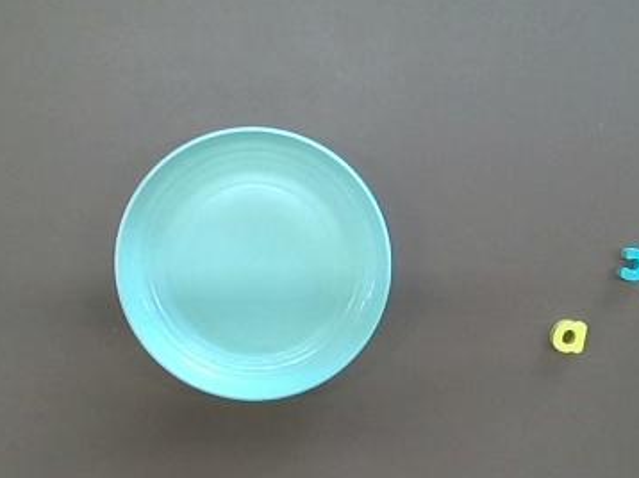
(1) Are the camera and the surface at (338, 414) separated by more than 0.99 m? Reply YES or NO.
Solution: NO
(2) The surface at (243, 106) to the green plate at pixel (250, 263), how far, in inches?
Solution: About 4.4 in apart.
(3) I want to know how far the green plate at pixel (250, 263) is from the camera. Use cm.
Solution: Close to 51.1 cm.
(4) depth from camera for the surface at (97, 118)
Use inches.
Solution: About 19.6 in.
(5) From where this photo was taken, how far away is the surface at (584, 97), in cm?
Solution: Around 52.4 cm.
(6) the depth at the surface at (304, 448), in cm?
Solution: Close to 53.7 cm.
